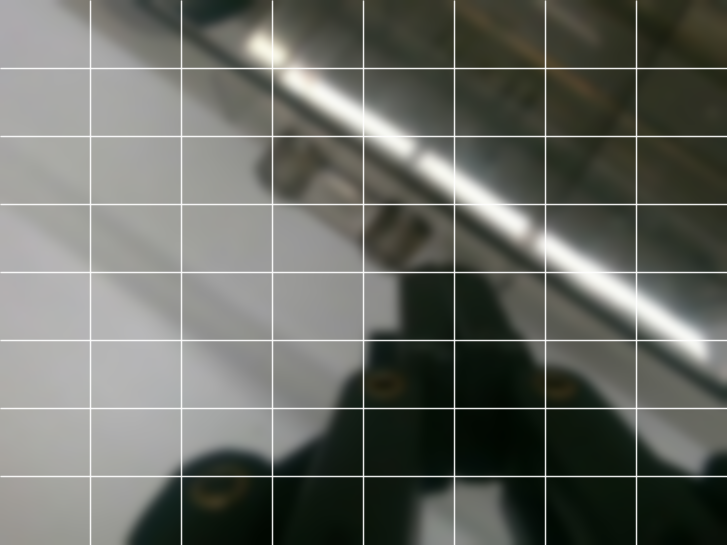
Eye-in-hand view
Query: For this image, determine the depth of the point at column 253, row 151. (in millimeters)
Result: approx. 188 millimetres
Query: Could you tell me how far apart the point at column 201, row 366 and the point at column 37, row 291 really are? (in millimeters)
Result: approx. 60 millimetres
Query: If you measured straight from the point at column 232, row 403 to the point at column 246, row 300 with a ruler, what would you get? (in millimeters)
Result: approx. 34 millimetres
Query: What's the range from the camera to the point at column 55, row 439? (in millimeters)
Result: approx. 156 millimetres
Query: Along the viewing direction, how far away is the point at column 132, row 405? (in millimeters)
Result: approx. 160 millimetres
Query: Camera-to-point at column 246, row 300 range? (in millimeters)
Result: approx. 172 millimetres
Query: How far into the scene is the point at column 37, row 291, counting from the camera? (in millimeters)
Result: approx. 168 millimetres
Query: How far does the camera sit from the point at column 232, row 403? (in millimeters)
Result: approx. 162 millimetres
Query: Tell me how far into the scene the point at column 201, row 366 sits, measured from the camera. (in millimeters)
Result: approx. 165 millimetres
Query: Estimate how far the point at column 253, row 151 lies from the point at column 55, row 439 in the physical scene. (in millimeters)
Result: approx. 116 millimetres
